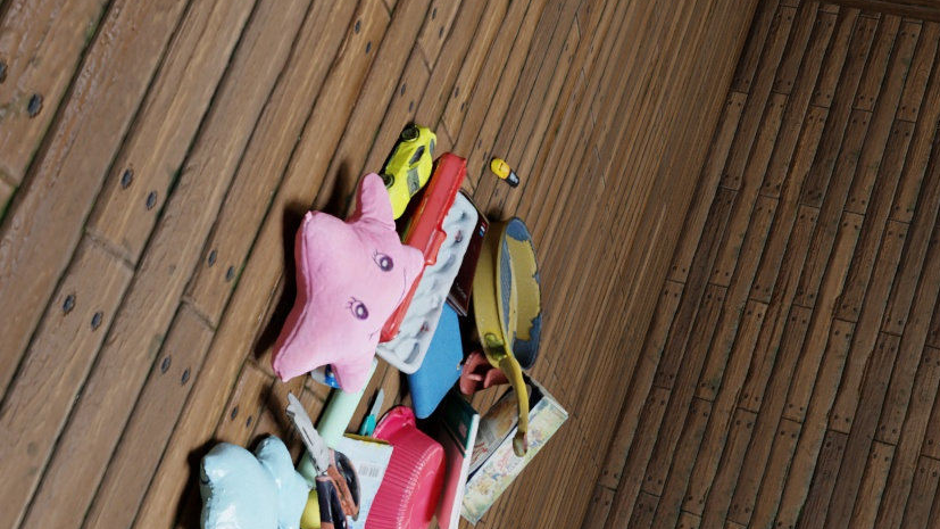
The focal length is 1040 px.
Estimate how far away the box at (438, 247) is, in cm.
105.3
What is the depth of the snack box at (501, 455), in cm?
135.6
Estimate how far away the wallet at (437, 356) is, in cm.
119.8
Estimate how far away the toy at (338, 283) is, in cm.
87.9
